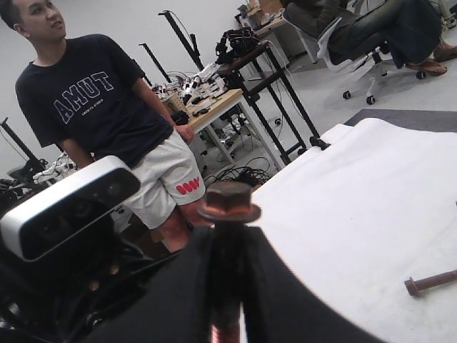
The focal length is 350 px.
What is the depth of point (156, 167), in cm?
146.6
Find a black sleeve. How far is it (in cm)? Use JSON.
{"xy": [126, 68], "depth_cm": 151.4}
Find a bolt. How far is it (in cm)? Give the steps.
Location: (226, 204)
Endpoints: (229, 221), (231, 182)
Apparent size = √((231 - 229)² + (221 - 182)²) = 39 px
Actual size ≈ 1.3 cm
Depth = focal length × actual size / apparent size = 350 × 1.3 / 39 = 11.7 cm
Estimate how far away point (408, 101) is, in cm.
227.6
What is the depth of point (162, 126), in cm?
151.4
